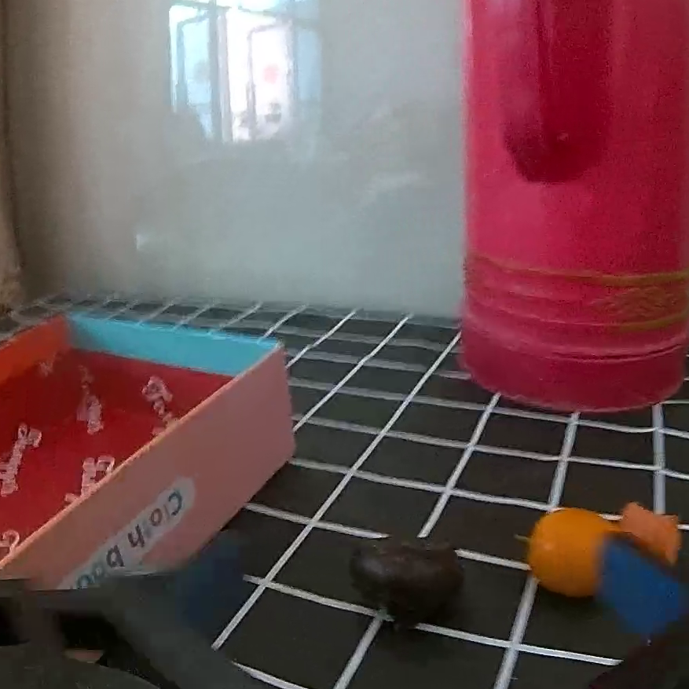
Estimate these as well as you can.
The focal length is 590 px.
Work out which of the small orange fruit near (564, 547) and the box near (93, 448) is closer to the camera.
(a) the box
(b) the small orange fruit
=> b
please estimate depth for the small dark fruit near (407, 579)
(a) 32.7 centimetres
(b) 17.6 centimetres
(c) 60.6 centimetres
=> b
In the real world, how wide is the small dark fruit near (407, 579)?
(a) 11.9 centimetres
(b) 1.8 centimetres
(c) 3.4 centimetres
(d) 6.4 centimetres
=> c
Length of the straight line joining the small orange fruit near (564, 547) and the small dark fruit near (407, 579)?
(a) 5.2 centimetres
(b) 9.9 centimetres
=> a
